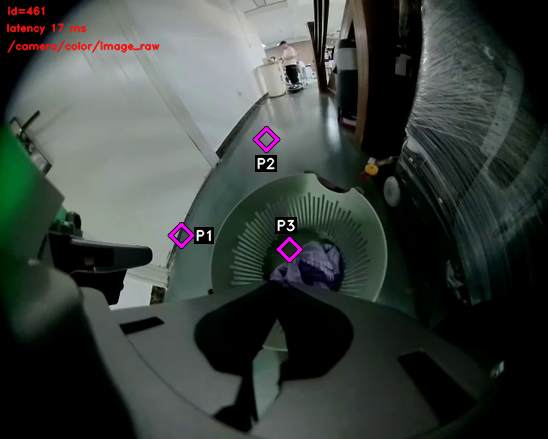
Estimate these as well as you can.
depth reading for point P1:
29.3 inches
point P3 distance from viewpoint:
19.5 inches
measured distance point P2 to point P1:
41.3 inches
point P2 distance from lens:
42.2 inches
